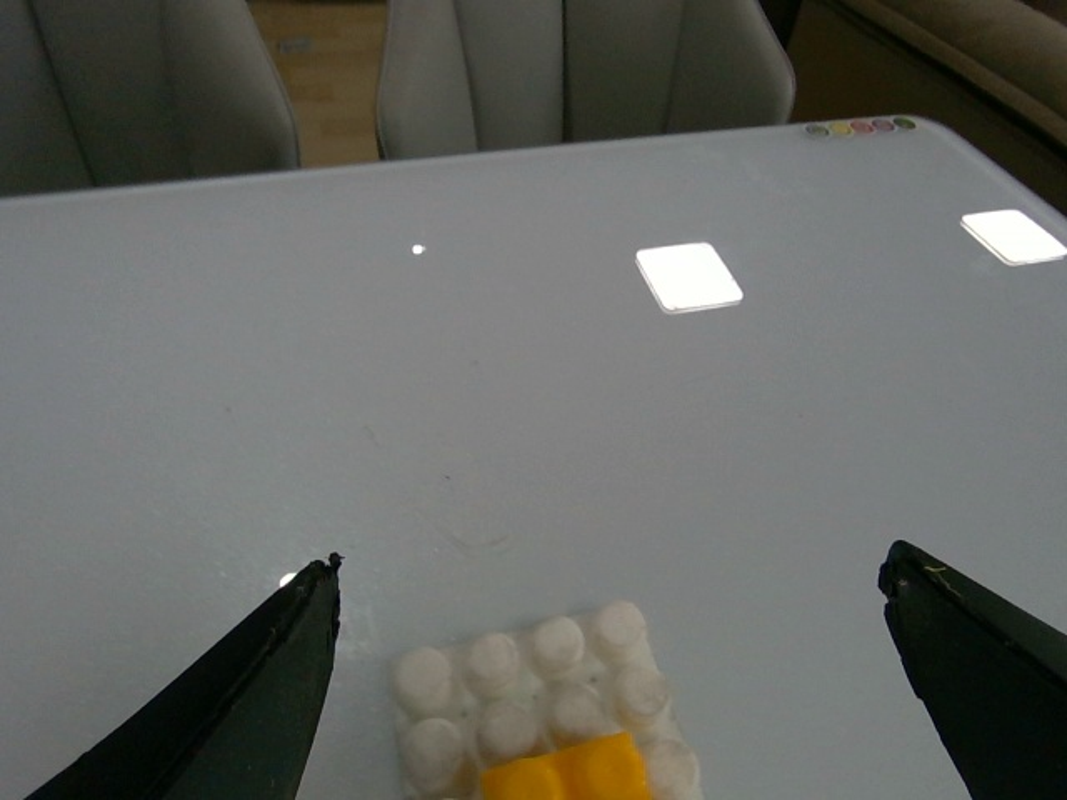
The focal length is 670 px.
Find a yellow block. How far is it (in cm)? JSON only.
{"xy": [566, 775], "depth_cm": 25.0}
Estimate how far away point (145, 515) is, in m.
0.379
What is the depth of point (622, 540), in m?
0.384
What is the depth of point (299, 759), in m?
0.087
